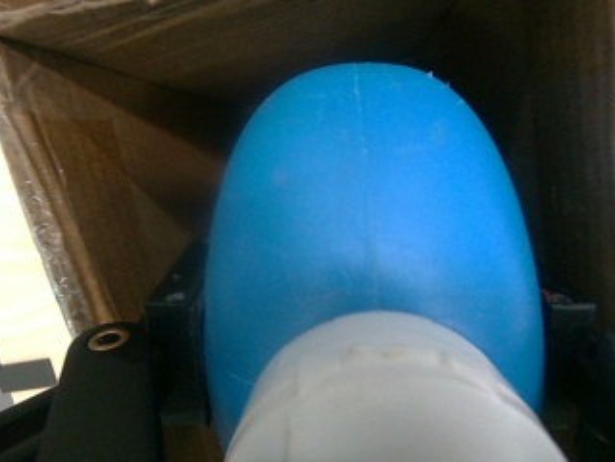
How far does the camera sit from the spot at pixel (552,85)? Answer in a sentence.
Along the camera's viewing axis, the spot at pixel (552,85) is 79mm out.
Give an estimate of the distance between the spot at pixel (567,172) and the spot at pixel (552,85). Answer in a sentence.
The actual distance between the spot at pixel (567,172) and the spot at pixel (552,85) is close to 17mm.
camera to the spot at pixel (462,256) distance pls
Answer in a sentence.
The spot at pixel (462,256) appears at a camera distance of 71mm.
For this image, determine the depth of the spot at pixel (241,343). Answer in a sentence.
From where the picture was taken, the spot at pixel (241,343) is about 73mm away.
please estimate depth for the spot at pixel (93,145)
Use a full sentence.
The distance between the camera and the spot at pixel (93,145) comes out to 91mm.
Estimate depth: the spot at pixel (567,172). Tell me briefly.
The depth of the spot at pixel (567,172) is 82mm.
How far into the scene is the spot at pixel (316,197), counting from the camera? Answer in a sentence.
The distance from the camera to the spot at pixel (316,197) is 73mm.
